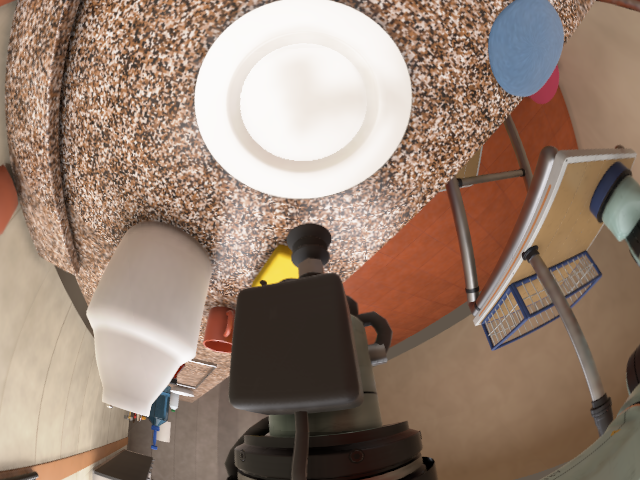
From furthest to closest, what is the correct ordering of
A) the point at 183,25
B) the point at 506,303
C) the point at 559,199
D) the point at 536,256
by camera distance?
1. the point at 506,303
2. the point at 536,256
3. the point at 559,199
4. the point at 183,25

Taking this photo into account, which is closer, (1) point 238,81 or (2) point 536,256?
(1) point 238,81

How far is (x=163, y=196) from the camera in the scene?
0.328m

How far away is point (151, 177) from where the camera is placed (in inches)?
11.87

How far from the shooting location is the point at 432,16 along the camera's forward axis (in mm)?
180

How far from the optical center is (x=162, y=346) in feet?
0.871

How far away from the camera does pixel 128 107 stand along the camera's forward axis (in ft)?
0.723

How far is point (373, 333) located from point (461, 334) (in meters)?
1.483

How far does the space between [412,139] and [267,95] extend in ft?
0.655

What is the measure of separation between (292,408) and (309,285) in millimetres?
32

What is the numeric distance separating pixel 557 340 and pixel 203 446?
457.8 cm

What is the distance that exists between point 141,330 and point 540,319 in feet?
12.280

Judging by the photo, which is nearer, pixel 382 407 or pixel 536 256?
pixel 536 256

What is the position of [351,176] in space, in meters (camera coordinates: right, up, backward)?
(0.043, 0.086, -0.322)

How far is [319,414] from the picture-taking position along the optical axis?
0.190 ft

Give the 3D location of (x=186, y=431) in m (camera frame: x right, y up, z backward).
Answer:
(-1.642, -2.355, -2.030)

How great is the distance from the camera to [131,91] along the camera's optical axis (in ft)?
0.679

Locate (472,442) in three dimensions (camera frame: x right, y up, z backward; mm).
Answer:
(2152, -2858, -2113)

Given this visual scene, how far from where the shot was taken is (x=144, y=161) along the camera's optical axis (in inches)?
11.07

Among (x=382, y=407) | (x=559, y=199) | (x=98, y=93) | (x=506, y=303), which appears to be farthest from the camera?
(x=382, y=407)

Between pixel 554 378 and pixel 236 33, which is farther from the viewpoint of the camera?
pixel 554 378

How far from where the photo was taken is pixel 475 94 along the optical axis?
0.820 ft

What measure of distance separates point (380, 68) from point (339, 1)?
0.093 m
